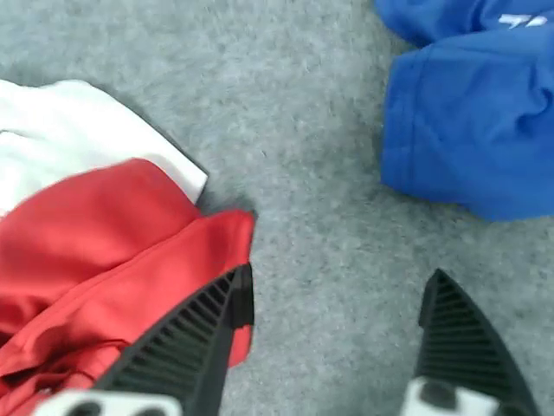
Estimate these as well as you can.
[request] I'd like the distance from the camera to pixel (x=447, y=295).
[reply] 109 millimetres
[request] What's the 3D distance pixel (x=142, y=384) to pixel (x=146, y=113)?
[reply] 223 millimetres
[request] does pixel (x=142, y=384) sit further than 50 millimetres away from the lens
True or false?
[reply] true
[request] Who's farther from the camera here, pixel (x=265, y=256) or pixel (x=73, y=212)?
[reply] pixel (x=265, y=256)
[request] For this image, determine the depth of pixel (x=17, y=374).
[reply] 172 millimetres
